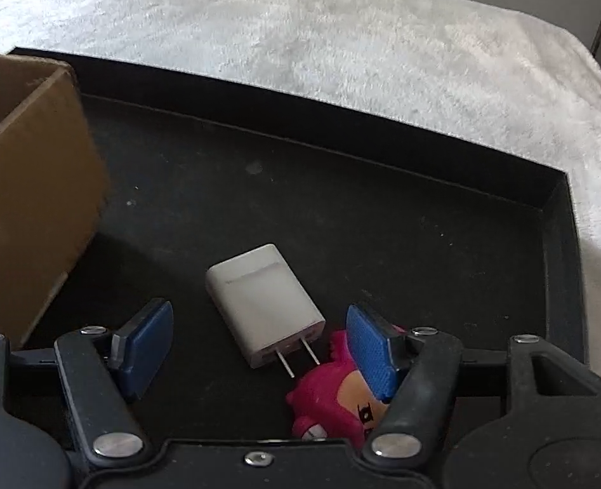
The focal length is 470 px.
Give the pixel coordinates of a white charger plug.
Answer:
(264,304)

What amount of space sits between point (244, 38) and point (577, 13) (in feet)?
4.39

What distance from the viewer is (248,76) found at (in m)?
0.35

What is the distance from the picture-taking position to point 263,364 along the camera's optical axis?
0.626 feet

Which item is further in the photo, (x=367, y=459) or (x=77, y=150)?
(x=77, y=150)

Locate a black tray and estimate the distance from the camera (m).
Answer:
[372, 183], 0.264 m

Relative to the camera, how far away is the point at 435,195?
0.26 meters

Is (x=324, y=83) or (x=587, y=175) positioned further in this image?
(x=324, y=83)

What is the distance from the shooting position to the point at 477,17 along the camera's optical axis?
46.6 centimetres

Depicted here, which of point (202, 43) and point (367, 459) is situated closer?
point (367, 459)

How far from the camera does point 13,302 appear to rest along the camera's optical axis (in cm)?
14.8

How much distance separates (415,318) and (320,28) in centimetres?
32.3

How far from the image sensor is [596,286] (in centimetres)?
23.0

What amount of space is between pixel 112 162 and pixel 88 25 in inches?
9.54

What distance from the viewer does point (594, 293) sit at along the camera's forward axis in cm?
22.7

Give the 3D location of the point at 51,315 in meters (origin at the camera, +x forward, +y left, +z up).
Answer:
(0.190, 0.111, -0.034)

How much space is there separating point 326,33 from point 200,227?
27.8cm

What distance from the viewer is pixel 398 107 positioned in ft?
1.12

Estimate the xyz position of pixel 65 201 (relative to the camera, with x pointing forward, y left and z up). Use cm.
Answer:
(16.7, 9.1, 1.5)
